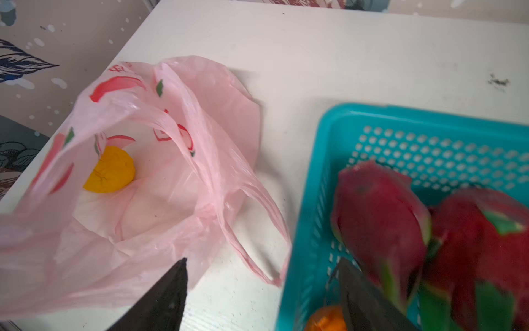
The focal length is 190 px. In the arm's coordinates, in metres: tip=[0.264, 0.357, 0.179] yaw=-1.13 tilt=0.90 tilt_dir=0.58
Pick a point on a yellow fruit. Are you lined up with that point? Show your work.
Yellow fruit: pixel (113, 174)
Going straight down, the gripper lands at: (284, 258)
Offset right in the picture ≈ -0.250 m
Offset up in the picture ≈ 0.110 m
Picture right, in the arm's axes = (cos(yaw), sin(yaw)) = (cos(-1.13), sin(-1.13)) = (0.427, -0.904)
Picture up, in the arm's axes = (-sin(yaw), cos(yaw)) = (0.904, 0.427)
Move = offset right × picture right + offset up × picture up = -0.250 × (0.427, -0.904) + 0.110 × (0.904, 0.427) = (-0.007, 0.273) m
New position = tip + move = (0.264, 0.357) + (-0.007, 0.273) = (0.257, 0.630) m
Distance to move = √((-0.007)² + 0.273²) = 0.273 m
Lined up (within 0.02 m)? 0.273 ≥ 0.02, so no
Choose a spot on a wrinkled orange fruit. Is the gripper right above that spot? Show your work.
Wrinkled orange fruit: pixel (326, 320)
Going straight down, the gripper lands at: (284, 258)
Offset right in the picture ≈ 0.040 m
Offset up in the picture ≈ -0.047 m
Picture right, in the arm's axes = (cos(yaw), sin(yaw)) = (cos(-1.13), sin(-1.13)) = (0.427, -0.904)
Picture up, in the arm's axes = (-sin(yaw), cos(yaw)) = (0.904, 0.427)
Move = offset right × picture right + offset up × picture up = 0.040 × (0.427, -0.904) + (-0.047) × (0.904, 0.427) = (-0.025, -0.056) m
New position = tip + move = (0.264, 0.357) + (-0.025, -0.056) = (0.239, 0.301) m
Distance to move = √((-0.025)² + (-0.056)²) = 0.061 m
Lined up (within 0.02 m)? 0.061 ≥ 0.02, so no
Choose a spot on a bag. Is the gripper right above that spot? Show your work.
Bag: pixel (89, 247)
Going straight down, the gripper lands at: (284, 258)
Offset right in the picture ≈ -0.184 m
Offset up in the picture ≈ 0.013 m
Picture right, in the arm's axes = (cos(yaw), sin(yaw)) = (cos(-1.13), sin(-1.13)) = (0.427, -0.904)
Picture up, in the arm's axes = (-sin(yaw), cos(yaw)) = (0.904, 0.427)
Move = offset right × picture right + offset up × picture up = -0.184 × (0.427, -0.904) + 0.013 × (0.904, 0.427) = (-0.067, 0.172) m
New position = tip + move = (0.264, 0.357) + (-0.067, 0.172) = (0.197, 0.529) m
Distance to move = √((-0.067)² + 0.172²) = 0.185 m
Lined up (within 0.02 m)? 0.185 ≥ 0.02, so no
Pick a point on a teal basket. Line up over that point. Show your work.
Teal basket: pixel (452, 152)
Going straight down, the gripper lands at: (284, 258)
Offset right in the picture ≈ 0.183 m
Offset up in the picture ≈ 0.093 m
Picture right, in the arm's axes = (cos(yaw), sin(yaw)) = (cos(-1.13), sin(-1.13)) = (0.427, -0.904)
Picture up, in the arm's axes = (-sin(yaw), cos(yaw)) = (0.904, 0.427)
Move = offset right × picture right + offset up × picture up = 0.183 × (0.427, -0.904) + 0.093 × (0.904, 0.427) = (0.162, -0.126) m
New position = tip + move = (0.264, 0.357) + (0.162, -0.126) = (0.426, 0.231) m
Distance to move = √(0.162² + (-0.126)²) = 0.205 m
Already lined up (within 0.02 m)? 0.205 ≥ 0.02, so no
